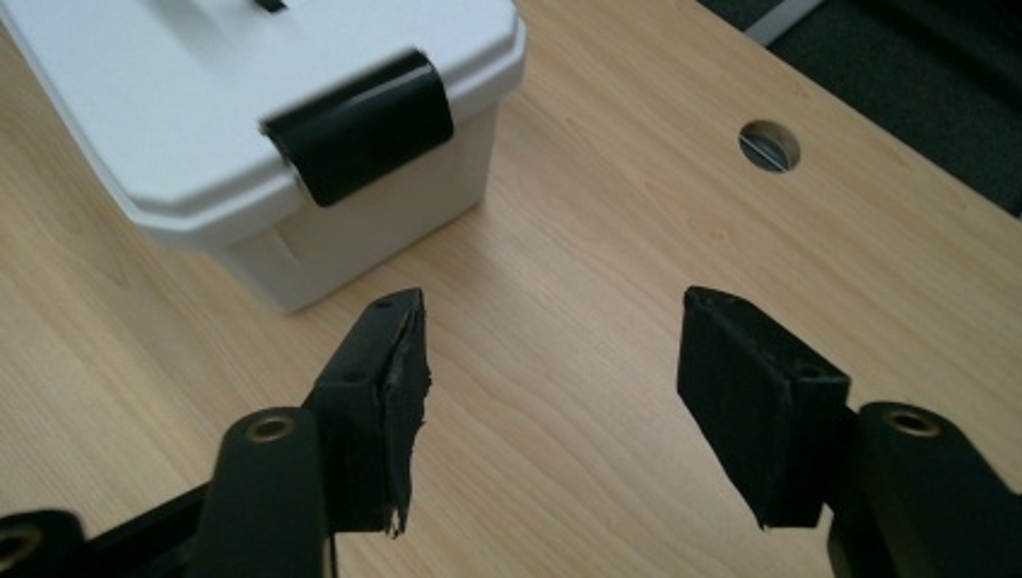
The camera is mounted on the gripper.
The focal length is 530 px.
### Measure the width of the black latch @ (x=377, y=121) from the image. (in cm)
About 3.6 cm.

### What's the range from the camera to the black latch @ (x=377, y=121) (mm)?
About 201 mm.

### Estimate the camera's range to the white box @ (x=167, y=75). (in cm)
About 19.5 cm.

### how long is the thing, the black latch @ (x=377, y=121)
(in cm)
About 6.5 cm.

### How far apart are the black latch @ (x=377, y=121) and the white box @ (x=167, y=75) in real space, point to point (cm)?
About 7.9 cm.

